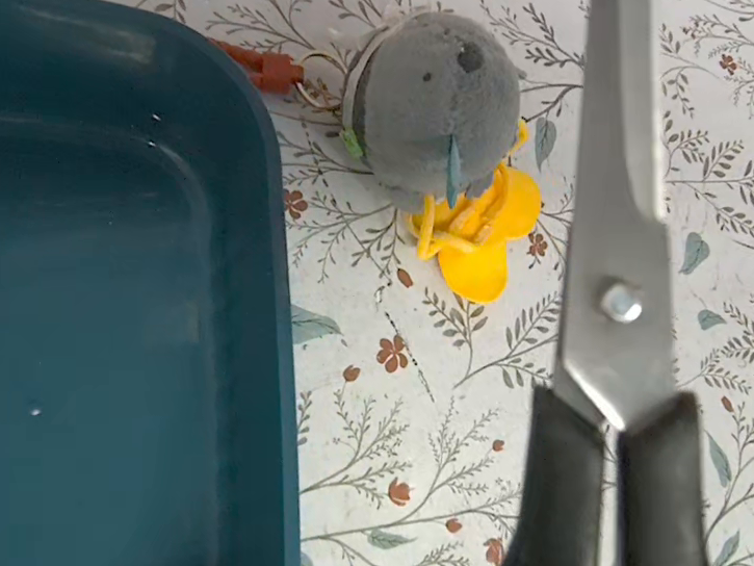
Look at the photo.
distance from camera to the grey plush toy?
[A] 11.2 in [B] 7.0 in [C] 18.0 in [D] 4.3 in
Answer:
A
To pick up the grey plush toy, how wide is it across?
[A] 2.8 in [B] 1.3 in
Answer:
A
